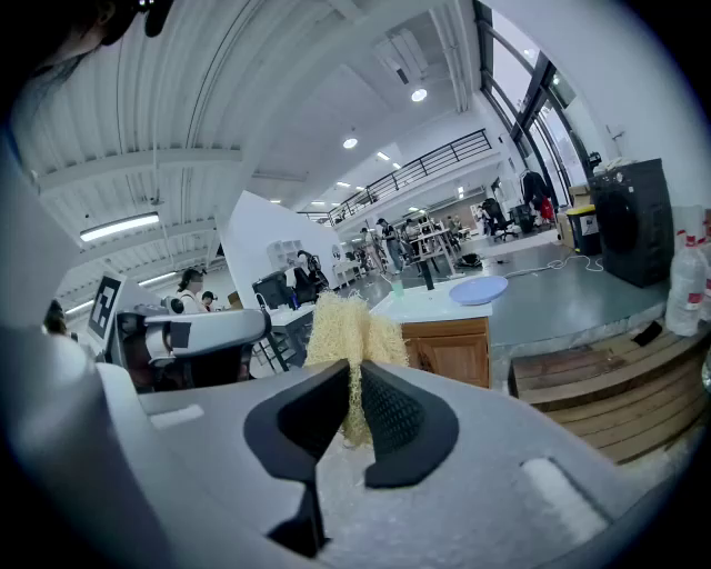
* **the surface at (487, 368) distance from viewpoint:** 0.508 m
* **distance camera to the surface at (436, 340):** 0.613 m
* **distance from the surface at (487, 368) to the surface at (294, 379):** 0.761 m
